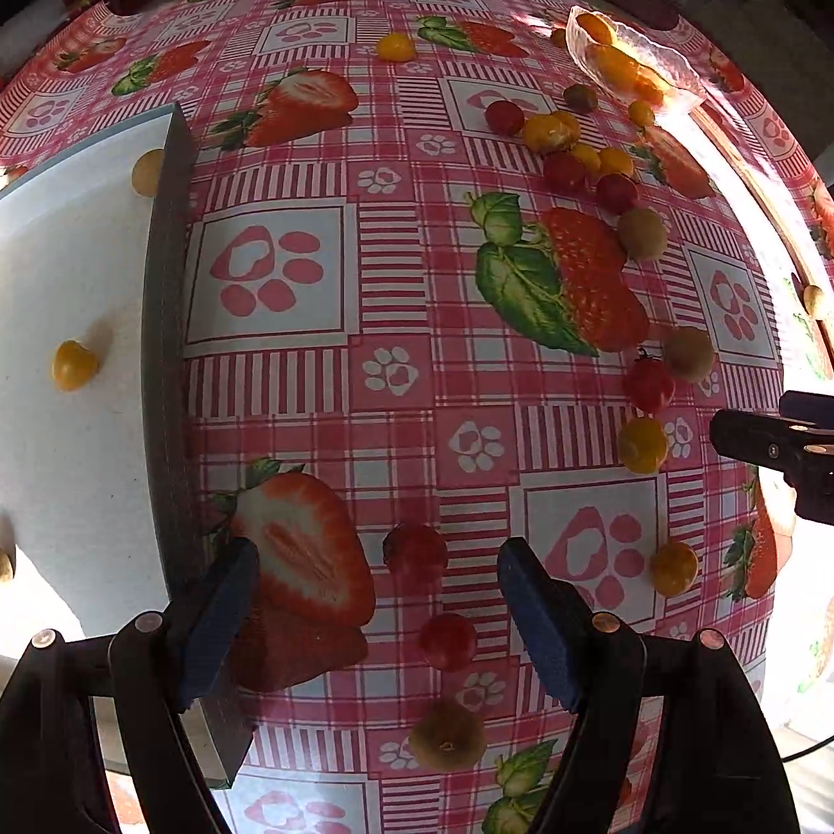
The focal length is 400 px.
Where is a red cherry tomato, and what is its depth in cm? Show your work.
Position in the image: (414, 551)
Endpoints: (393, 575), (439, 534)
Apparent span = sqrt((439 - 393)^2 + (575 - 534)^2) = 62 px
Actual span ≈ 1.9 cm
Distance from the camera = focal length * actual span / apparent span = 400 * 1.9 / 62 = 12.3 cm
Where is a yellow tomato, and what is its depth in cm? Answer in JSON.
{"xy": [74, 364], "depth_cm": 12.0}
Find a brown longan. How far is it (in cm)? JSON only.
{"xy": [448, 737], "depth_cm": 10.3}
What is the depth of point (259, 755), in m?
0.119
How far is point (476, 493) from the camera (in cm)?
13.5
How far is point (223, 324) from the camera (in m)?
0.142
